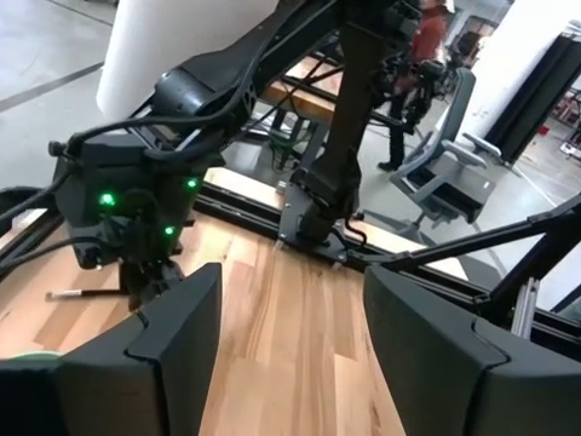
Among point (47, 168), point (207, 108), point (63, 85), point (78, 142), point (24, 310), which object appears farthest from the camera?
point (63, 85)

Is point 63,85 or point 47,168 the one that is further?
point 63,85

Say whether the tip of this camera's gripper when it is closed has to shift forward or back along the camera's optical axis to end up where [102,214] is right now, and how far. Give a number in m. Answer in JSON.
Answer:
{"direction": "forward", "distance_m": 0.192}

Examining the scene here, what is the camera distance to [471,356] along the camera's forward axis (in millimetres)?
63

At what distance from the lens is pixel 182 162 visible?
31.4 centimetres

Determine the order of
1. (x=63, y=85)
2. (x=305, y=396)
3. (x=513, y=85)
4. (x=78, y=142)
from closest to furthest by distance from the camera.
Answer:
(x=78, y=142)
(x=305, y=396)
(x=63, y=85)
(x=513, y=85)

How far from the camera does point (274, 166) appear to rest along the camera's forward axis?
2718 mm

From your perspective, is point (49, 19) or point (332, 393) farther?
point (49, 19)

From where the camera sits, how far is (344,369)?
1.683 feet

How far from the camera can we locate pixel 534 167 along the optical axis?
4.701 meters

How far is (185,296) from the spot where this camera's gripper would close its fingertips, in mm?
37

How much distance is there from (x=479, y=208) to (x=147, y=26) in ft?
7.029

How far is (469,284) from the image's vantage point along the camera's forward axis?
783 millimetres

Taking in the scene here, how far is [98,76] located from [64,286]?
10.454 ft

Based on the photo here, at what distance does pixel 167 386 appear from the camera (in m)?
0.062

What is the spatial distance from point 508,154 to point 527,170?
0.285 m

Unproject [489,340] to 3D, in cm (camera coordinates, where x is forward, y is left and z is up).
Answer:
(6.7, -3.3, -2.1)

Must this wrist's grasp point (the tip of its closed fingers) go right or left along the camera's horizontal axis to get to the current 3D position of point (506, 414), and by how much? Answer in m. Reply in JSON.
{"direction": "right", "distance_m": 0.028}

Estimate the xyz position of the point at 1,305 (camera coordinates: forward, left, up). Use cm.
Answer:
(38.9, 30.6, -9.3)

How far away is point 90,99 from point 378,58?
280.1 cm

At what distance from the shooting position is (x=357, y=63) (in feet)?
1.545

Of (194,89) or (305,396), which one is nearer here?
(194,89)

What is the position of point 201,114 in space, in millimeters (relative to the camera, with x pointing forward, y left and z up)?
(316, 73, 84)

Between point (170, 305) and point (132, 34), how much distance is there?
1.315ft

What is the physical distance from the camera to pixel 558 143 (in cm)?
487.4

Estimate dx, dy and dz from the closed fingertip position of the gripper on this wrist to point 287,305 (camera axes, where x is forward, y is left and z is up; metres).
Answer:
(0.459, 0.007, -0.107)

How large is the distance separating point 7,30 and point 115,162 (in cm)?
389.2
